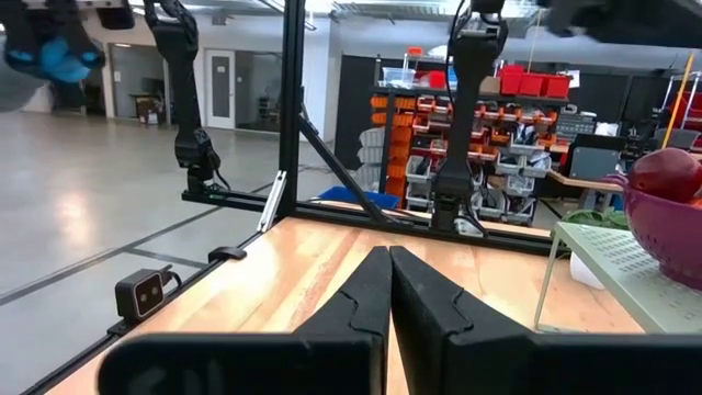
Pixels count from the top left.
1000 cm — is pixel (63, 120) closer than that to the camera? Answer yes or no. yes
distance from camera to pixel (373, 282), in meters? It's about 0.079 m away.
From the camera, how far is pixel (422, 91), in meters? The depth is 2.485 m.
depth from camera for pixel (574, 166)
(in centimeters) Roughly 210.6 cm.
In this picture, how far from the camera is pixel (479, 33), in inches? Its depth is about 23.9 in.
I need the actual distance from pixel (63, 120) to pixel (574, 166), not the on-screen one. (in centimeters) Just about 642.3 cm.
